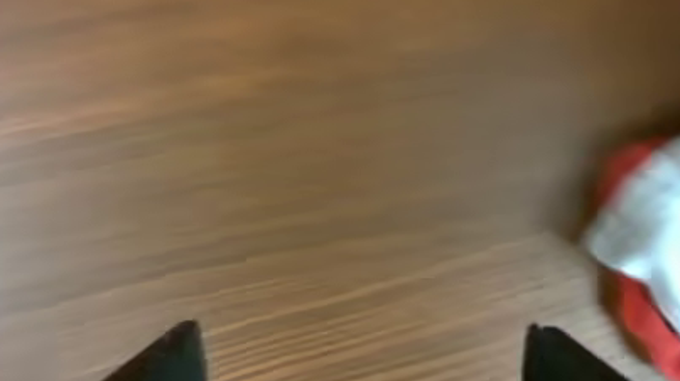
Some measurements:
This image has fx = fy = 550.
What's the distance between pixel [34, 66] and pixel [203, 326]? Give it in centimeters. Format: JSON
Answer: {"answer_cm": 15.9}
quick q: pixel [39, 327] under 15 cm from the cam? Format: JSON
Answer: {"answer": false}
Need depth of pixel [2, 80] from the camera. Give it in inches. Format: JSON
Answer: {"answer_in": 11.1}
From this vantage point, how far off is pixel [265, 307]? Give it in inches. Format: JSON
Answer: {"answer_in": 11.9}
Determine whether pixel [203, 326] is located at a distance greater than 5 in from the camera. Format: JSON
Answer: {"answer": true}
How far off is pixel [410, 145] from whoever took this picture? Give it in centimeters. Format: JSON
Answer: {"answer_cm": 30.5}
